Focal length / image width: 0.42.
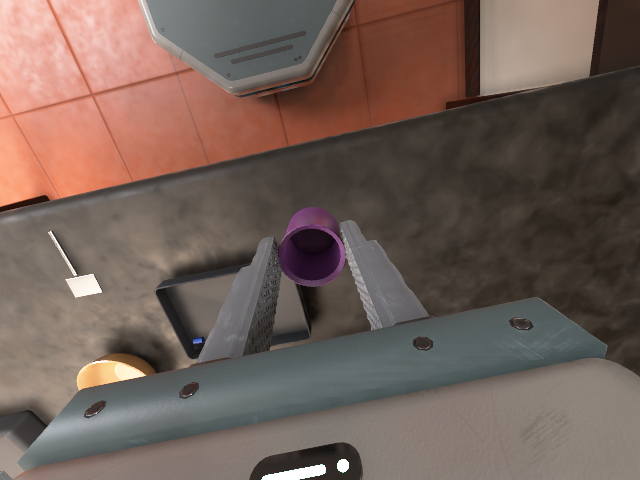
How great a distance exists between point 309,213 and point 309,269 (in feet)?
0.14

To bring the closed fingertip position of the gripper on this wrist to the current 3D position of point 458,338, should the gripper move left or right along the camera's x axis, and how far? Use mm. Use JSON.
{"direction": "right", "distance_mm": 40}

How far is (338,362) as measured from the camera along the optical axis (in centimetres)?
6.9

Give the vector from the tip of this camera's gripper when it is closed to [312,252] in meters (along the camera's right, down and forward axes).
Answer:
(0.000, 0.008, 0.040)

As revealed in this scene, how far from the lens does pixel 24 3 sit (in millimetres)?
913

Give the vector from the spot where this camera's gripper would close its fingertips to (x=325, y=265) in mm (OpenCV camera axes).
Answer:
(11, 17, 15)

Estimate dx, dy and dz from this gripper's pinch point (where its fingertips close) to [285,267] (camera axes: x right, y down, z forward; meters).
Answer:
(-0.018, 0.017, -0.006)

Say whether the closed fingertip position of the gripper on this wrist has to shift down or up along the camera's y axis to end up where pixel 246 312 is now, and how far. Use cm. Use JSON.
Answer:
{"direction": "down", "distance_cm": 2.7}

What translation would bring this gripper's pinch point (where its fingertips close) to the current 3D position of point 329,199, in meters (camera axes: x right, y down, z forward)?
(0.021, -0.063, 0.210)

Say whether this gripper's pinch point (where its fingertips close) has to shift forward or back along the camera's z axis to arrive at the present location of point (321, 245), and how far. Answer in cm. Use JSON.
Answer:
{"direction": "forward", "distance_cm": 3.8}

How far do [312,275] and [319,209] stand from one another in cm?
5.5

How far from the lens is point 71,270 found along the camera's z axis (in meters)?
0.45

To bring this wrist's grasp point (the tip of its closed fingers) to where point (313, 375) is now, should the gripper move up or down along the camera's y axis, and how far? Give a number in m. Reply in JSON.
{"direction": "down", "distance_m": 0.029}

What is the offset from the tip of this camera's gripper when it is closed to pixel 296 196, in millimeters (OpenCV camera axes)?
(-28, -67, 208)

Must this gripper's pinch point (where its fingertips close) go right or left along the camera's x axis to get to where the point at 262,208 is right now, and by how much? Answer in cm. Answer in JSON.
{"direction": "left", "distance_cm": 7.9}

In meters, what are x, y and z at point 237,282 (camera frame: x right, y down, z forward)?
(-0.042, 0.022, 0.145)

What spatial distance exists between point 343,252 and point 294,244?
6.2 cm

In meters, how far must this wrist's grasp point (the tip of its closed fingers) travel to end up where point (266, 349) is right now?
0.10

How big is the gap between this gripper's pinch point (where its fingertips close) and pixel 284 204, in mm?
224

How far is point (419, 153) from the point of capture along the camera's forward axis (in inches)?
15.47
